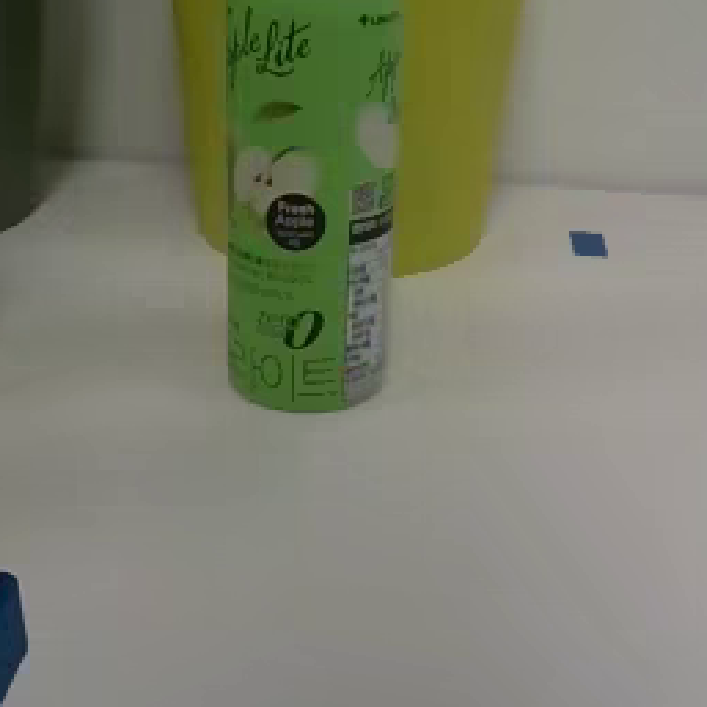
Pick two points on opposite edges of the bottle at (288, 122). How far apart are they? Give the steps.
Real size: about 5.9 cm
Edge pixels: (229, 122), (397, 122)
Apparent size = 397 - 229 = 168 px
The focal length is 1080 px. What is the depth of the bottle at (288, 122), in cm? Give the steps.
Depth = focal length * real size / apparent size = 1080 * 5.9 / 168 = 37.9 cm
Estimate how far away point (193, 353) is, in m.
0.457
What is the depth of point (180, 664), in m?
0.290
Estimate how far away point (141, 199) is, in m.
0.637
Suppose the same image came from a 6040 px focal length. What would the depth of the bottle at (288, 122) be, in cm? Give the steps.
Depth = focal length * real size / apparent size = 6040 * 5.9 / 168 = 212.1 cm
